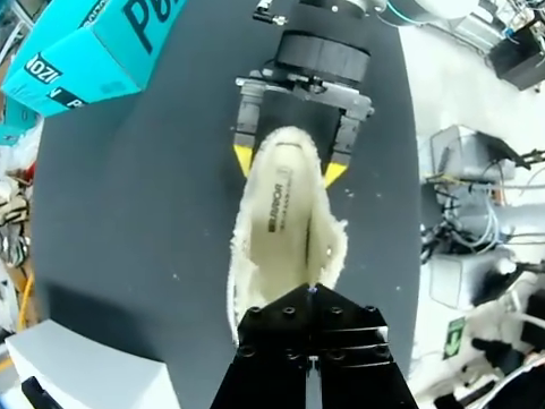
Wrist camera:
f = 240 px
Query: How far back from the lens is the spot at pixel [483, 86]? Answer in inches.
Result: 44.1 in
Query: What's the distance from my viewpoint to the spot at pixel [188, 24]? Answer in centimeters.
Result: 29.2 cm
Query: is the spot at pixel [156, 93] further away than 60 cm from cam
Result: nope
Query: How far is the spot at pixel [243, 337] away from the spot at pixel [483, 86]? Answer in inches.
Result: 83.3 in
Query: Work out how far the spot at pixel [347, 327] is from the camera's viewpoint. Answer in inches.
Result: 2.8 in
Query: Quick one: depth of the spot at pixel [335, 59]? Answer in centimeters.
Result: 16.6 cm
